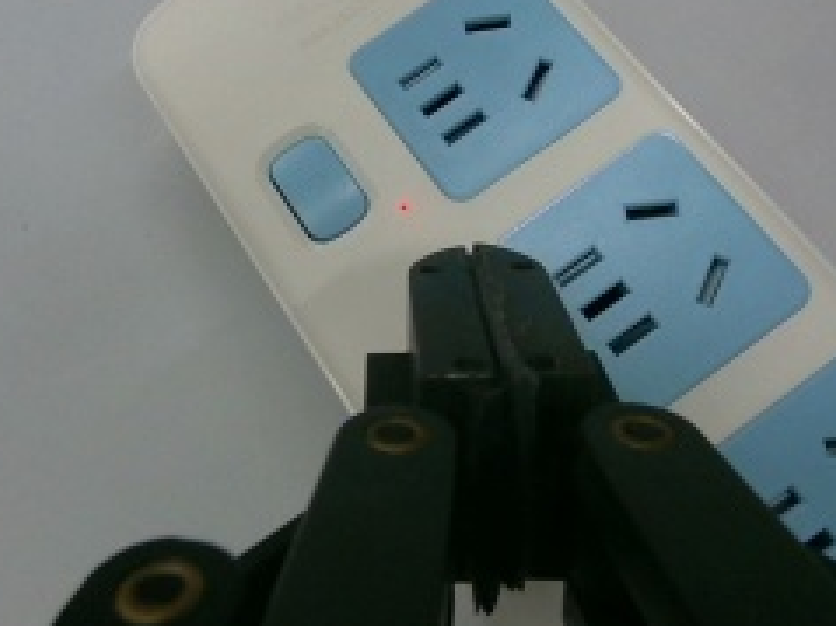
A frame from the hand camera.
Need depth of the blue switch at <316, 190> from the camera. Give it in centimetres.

12.5 centimetres

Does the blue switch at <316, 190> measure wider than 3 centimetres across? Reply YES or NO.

NO

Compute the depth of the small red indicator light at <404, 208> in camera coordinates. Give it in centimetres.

12.2 centimetres

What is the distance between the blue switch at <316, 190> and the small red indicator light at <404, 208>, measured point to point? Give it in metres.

0.015 metres

